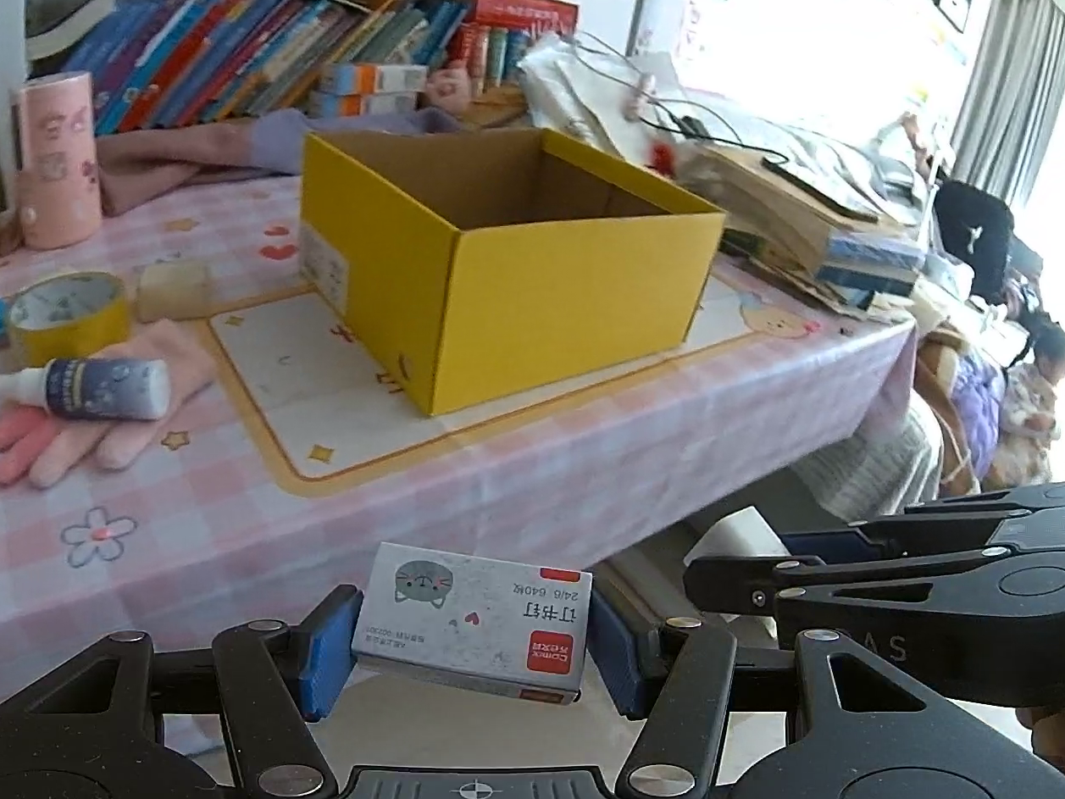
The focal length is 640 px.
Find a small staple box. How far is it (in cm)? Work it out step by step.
Pixel: (473, 634)
Endpoints: (361, 607), (586, 640)
Apparent size = sqrt((586 - 361)^2 + (640 - 607)^2) = 227 px
Actual size: about 4.9 cm
Distance = focal length * actual size / apparent size = 640 * 4.9 / 227 = 13.8 cm
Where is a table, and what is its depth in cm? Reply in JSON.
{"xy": [53, 604], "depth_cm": 22.6}
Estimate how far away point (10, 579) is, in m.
0.227
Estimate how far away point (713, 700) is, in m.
0.075
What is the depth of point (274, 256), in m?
0.494
